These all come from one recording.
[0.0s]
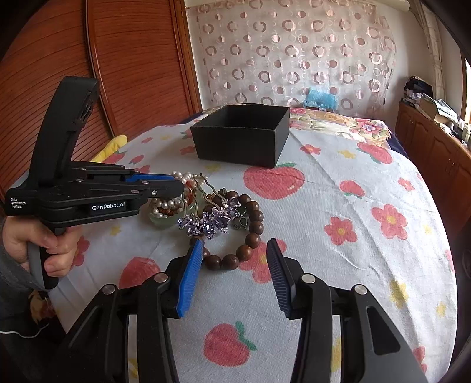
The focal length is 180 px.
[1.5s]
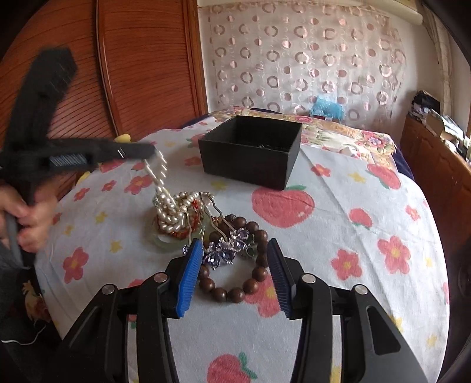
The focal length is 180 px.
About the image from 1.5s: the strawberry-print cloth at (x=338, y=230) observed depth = 7.0 inches.
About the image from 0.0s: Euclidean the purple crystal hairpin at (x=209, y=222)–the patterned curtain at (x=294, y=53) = 82.7 inches.
